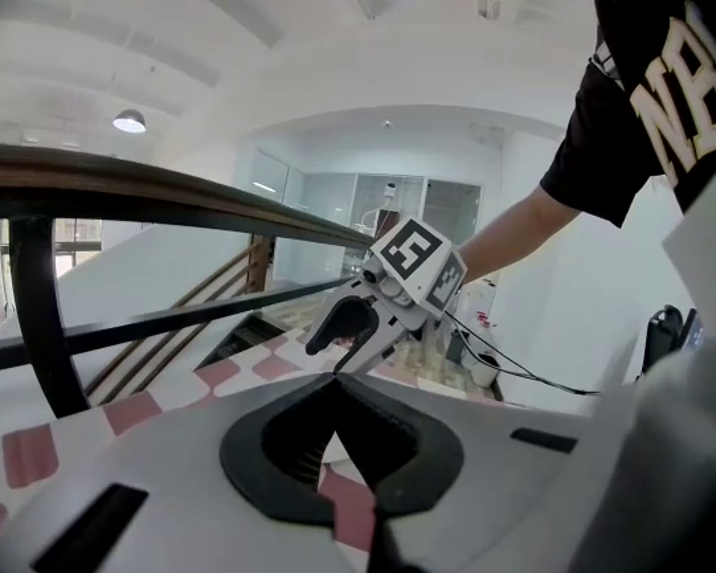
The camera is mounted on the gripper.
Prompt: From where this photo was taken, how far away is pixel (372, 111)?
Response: 1.45 metres

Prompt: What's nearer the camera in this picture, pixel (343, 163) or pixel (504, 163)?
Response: pixel (504, 163)

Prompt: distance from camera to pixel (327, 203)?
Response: 3.95 metres

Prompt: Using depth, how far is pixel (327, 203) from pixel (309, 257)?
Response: 1.24 metres

